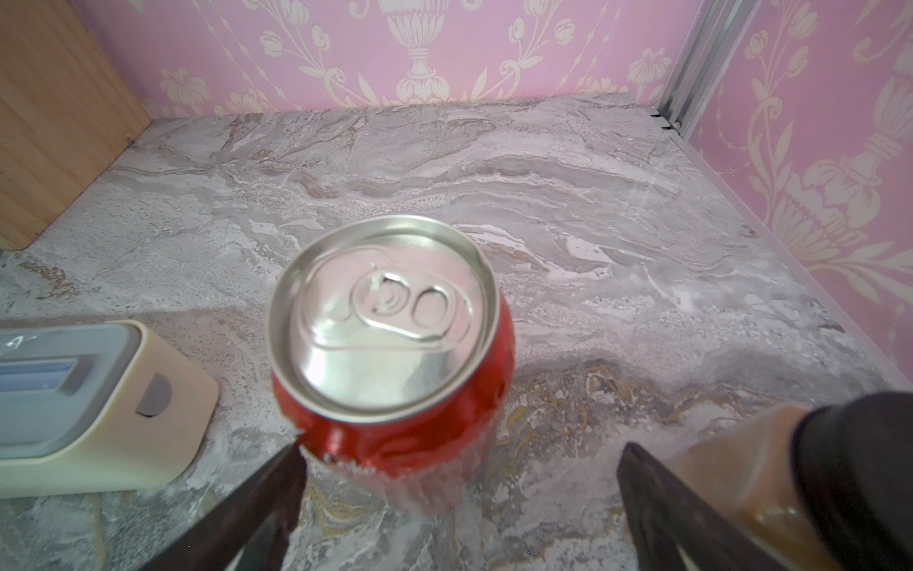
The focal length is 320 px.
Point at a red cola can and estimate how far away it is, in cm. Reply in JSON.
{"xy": [391, 326], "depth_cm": 6.8}
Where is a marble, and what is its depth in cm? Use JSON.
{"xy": [673, 329], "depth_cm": 20.1}
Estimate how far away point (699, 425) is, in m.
0.167
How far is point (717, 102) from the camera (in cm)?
37.0
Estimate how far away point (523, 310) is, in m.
0.211
